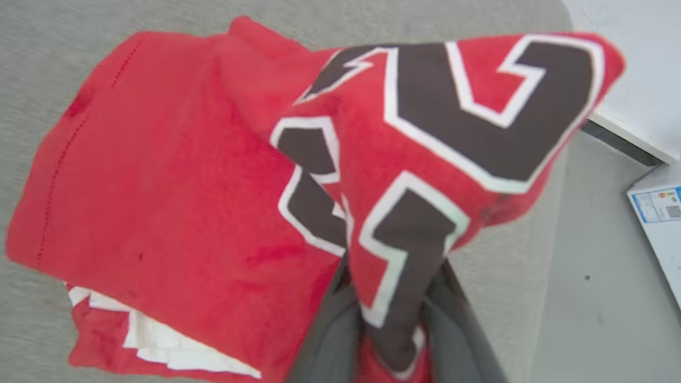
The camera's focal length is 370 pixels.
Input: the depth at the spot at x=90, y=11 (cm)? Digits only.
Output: 20
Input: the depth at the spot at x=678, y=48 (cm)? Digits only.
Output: 52
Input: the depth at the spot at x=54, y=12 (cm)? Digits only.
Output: 20
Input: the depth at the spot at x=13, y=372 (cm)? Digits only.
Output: 18
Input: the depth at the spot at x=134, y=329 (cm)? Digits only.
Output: 16
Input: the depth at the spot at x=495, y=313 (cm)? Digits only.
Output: 24
